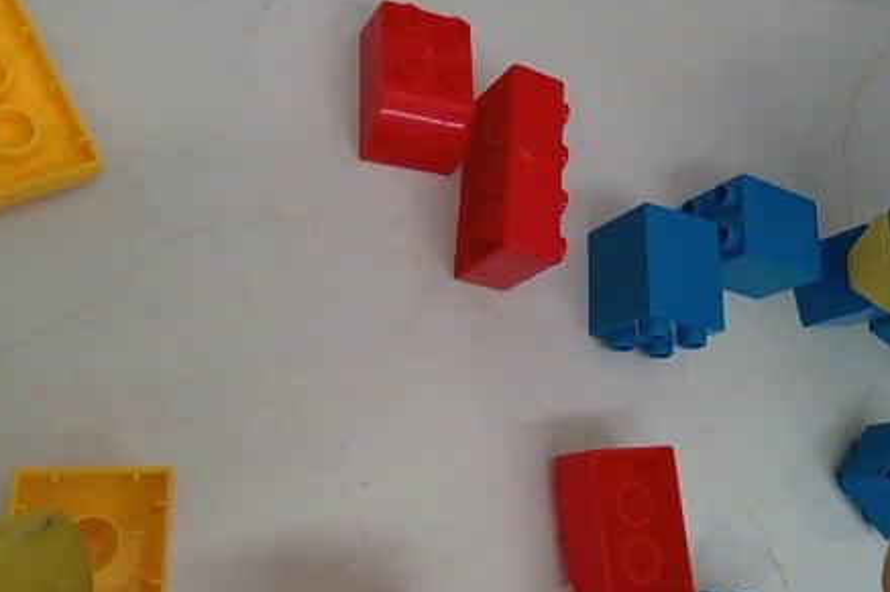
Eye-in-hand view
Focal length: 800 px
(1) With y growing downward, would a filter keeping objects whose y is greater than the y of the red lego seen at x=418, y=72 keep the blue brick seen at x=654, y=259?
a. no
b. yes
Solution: b.
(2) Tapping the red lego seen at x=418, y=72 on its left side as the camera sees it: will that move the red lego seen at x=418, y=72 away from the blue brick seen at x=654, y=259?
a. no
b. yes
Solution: a.
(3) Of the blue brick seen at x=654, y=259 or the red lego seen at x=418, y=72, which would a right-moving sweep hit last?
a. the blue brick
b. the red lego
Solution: a.
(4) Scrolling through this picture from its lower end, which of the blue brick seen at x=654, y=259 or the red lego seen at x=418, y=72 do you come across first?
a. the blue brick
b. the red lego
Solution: a.
